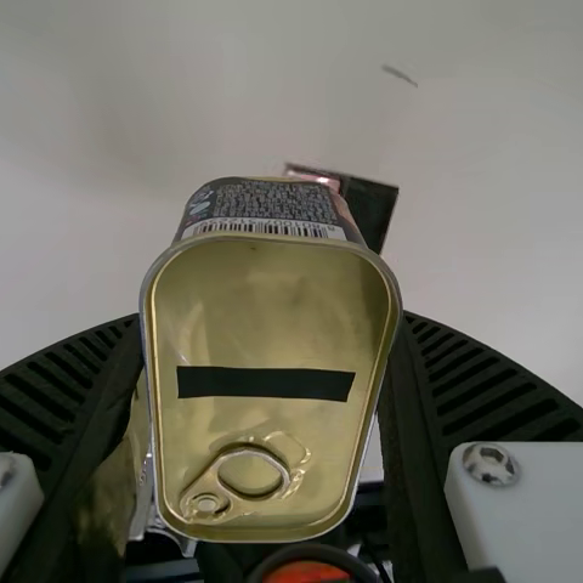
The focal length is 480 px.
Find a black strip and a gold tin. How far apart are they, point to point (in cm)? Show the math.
Black strip: at (197, 381), depth ≈ 10.8 cm
Gold tin: at (270, 327), depth ≈ 10.6 cm
Gap across the image ≈ 2.1 cm
Depth gap = 10.8 - 10.6 = 0.2 cm
Total distance = √(gap across the image² + depth gap²) = √(2.1² + 0.2²) = 2.1 cm
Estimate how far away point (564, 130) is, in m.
0.296
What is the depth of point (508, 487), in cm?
6.3
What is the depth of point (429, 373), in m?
0.097
